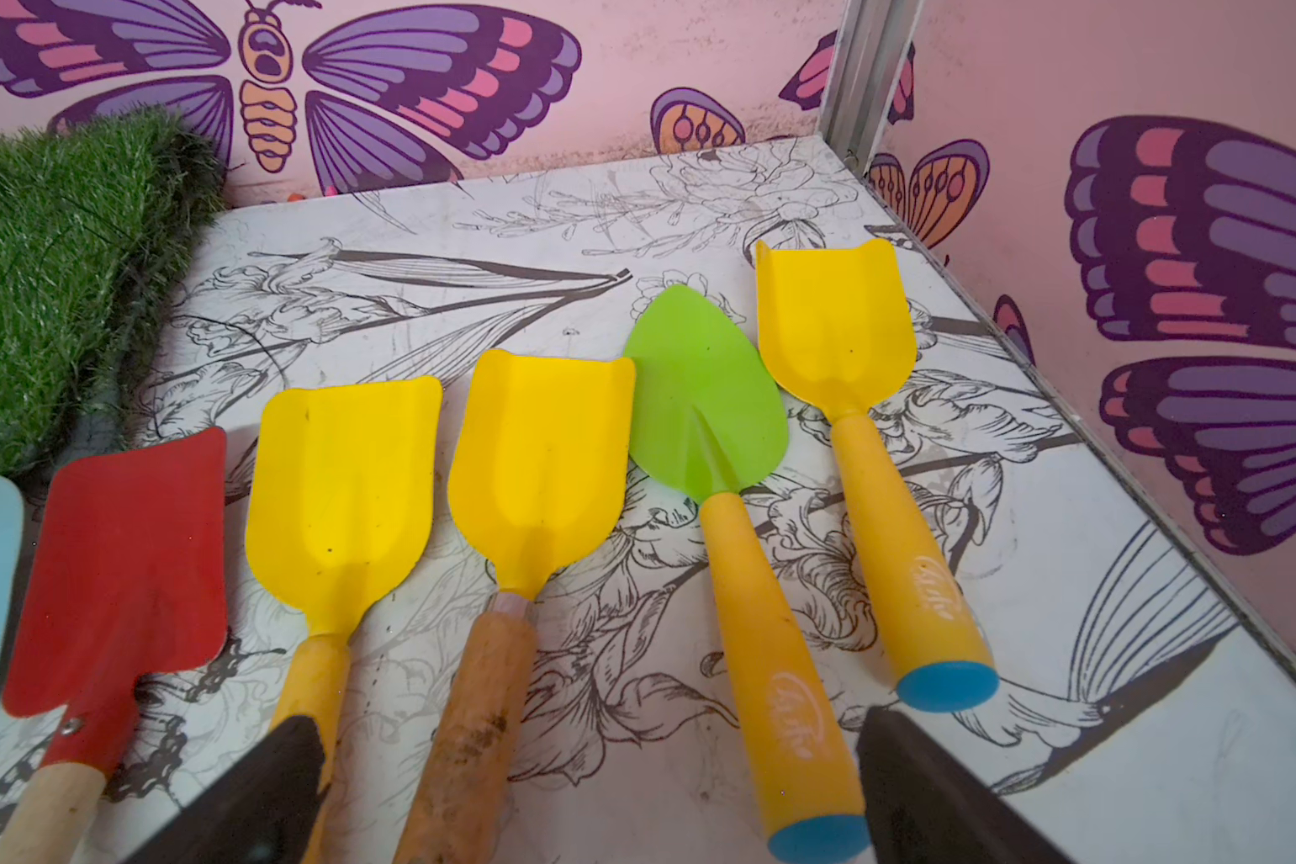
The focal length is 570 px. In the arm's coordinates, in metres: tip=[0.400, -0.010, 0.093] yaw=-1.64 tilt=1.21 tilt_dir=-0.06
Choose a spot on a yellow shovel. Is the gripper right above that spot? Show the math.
Yellow shovel: at (338, 523)
Where the gripper would land: (603, 843)
Gap right in the image ~ -0.099 m
Gap up in the image ~ 0.091 m
Image right, in the arm's axes = (cos(yaw), sin(yaw)) = (cos(-1.64), sin(-1.64)) = (-0.069, -0.998)
Image up, in the arm's axes = (-sin(yaw), cos(yaw)) = (0.998, -0.069)
Move = gap right * image right + gap up * image up = -0.099 * (-0.069, -0.998) + 0.091 * (0.998, -0.069) = (0.098, 0.093) m
Goal = tip + move = (0.400, -0.010) + (0.098, 0.093) = (0.498, 0.083) m
Distance to move = sqrt(0.098**2 + 0.093**2) = 0.135 m
Lined up (within 0.02 m)? 0.135 >= 0.02, so no
